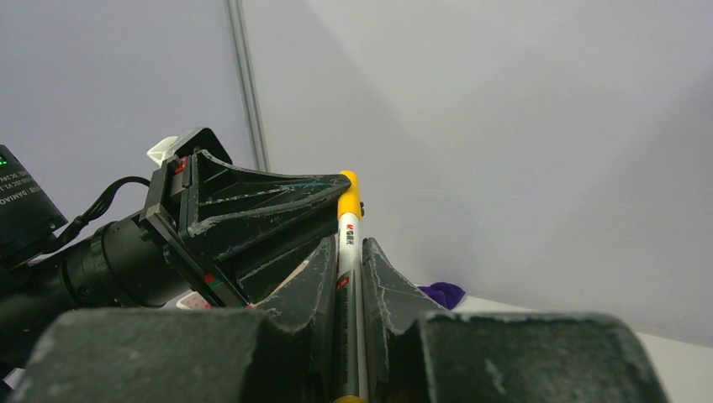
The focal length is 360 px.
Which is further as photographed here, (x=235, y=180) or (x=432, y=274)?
(x=432, y=274)

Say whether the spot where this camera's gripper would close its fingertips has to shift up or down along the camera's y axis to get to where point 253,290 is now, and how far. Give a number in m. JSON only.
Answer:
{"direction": "down", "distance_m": 0.032}

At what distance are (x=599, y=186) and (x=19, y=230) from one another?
0.75m

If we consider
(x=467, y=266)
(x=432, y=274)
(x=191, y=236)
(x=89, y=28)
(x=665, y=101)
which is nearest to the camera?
(x=191, y=236)

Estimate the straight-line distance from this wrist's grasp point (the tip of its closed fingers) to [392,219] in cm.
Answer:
71.8

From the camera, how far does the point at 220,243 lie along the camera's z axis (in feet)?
0.59

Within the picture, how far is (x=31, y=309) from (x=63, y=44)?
598 millimetres

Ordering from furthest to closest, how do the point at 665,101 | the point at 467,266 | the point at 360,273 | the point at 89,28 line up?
the point at 467,266 → the point at 89,28 → the point at 665,101 → the point at 360,273

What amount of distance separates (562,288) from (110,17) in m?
1.00

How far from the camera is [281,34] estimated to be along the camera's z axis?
2.774 ft

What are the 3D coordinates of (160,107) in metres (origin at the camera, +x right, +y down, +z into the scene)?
(-0.400, -0.196, 0.744)

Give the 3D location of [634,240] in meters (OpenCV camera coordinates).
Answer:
(0.490, 0.066, 0.630)

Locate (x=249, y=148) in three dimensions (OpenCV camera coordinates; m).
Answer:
(-0.280, -0.146, 0.967)

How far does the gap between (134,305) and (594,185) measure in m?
0.70

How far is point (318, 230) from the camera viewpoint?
20.1cm

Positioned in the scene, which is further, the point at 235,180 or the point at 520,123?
the point at 520,123

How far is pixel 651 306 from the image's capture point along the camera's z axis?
2.132ft

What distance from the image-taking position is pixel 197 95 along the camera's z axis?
816mm

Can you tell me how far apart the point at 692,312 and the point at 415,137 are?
0.58m

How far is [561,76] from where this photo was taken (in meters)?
0.61

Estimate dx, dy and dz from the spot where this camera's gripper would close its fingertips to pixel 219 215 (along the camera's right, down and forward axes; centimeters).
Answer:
(-7.0, -1.0, 4.2)

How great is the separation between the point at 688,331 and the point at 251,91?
103.6 centimetres

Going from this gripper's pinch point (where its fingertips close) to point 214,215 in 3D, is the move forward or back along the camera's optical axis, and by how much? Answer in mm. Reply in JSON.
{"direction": "forward", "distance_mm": 41}

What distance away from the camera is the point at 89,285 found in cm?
19.4

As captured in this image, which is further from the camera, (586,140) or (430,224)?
(430,224)

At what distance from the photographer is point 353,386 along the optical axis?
0.296 ft

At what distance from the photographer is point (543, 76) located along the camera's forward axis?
2.034 feet
